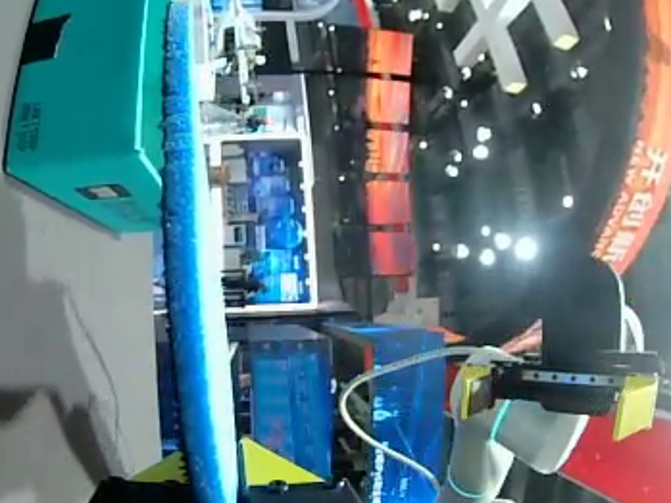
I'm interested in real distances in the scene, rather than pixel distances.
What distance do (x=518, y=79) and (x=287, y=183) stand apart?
3621 millimetres

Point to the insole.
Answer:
(187, 260)

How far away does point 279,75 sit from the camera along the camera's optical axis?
6029mm

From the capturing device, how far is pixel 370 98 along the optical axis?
6161mm

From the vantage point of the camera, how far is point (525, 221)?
4.735 meters

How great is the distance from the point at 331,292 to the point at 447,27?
4.616 m

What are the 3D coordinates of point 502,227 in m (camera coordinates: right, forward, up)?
(2.257, 5.139, 0.358)

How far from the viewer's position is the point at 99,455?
0.456m

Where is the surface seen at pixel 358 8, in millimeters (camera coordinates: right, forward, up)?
(602, 6025, 4094)

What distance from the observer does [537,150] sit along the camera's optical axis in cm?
446.7

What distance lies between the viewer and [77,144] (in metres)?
0.301

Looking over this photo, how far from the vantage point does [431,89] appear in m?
6.124

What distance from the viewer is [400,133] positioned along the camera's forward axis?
618.9 cm

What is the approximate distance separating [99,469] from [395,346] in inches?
91.04

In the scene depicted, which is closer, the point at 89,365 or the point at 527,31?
the point at 89,365

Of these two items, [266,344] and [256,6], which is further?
[256,6]

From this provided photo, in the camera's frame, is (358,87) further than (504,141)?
Yes

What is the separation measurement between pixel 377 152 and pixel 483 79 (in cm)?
202.8
